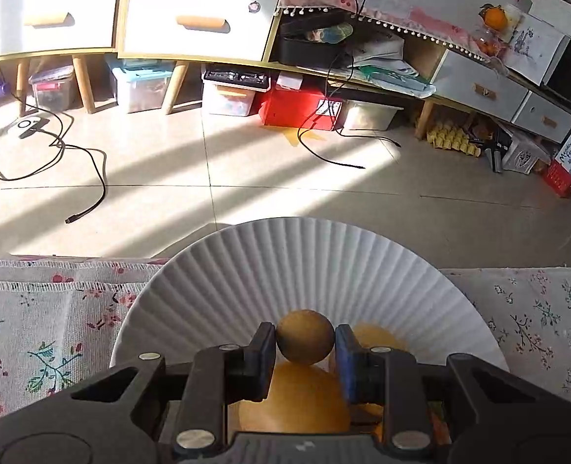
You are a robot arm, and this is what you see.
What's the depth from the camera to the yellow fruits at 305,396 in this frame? 138 mm.
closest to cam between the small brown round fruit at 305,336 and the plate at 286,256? The small brown round fruit.
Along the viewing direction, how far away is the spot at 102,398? 74 mm.
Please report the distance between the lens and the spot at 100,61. 834 mm.
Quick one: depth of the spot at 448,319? 203 mm.
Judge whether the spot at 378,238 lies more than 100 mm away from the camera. Yes.
